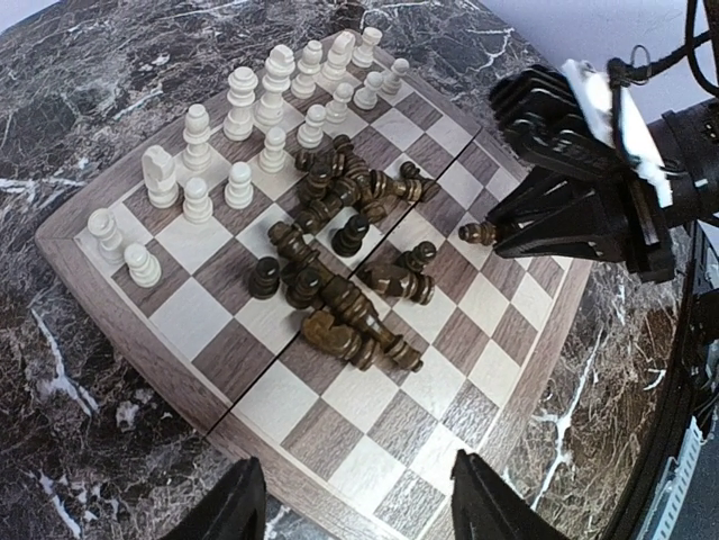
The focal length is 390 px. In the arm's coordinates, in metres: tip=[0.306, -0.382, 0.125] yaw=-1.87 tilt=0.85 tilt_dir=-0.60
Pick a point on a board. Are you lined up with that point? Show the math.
Board: at (355, 447)
Going straight down, the gripper lands at: (300, 452)
Gap right in the image ≈ 0.027 m
Gap up in the image ≈ 0.002 m
Image right, in the arm's axes = (cos(yaw), sin(yaw)) = (cos(-1.87), sin(-1.87)) = (-0.295, -0.956)
Image up, in the arm's axes = (-sin(yaw), cos(yaw)) = (0.956, -0.295)
Move = gap right · image right + gap up · image up = 0.027 · (-0.295, -0.956) + 0.002 · (0.956, -0.295) = (-0.006, -0.026) m
Target = tip + move = (0.306, -0.382) + (-0.006, -0.026) = (0.300, -0.408) m
Length of the move = √((-0.006)² + (-0.026)²) = 0.027 m
Lined up (within 0.02 m)? 0.027 ≥ 0.02, so no
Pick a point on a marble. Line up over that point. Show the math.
Marble: at (101, 461)
Going straight down, the gripper lands at: (300, 452)
Gap right in the image ≈ -0.104 m
Gap up in the image ≈ -0.015 m
Image right, in the arm's axes = (cos(yaw), sin(yaw)) = (cos(-1.87), sin(-1.87)) = (-0.295, -0.956)
Image up, in the arm's axes = (-sin(yaw), cos(yaw)) = (0.956, -0.295)
Move = gap right · image right + gap up · image up = -0.104 · (-0.295, -0.956) + (-0.015) · (0.956, -0.295) = (0.016, 0.104) m
Target = tip + move = (0.306, -0.382) + (0.016, 0.104) = (0.322, -0.278) m
Length of the move = √(0.016² + 0.104²) = 0.105 m
Lined up to begin with (within 0.02 m)? 0.105 ≥ 0.02, so no
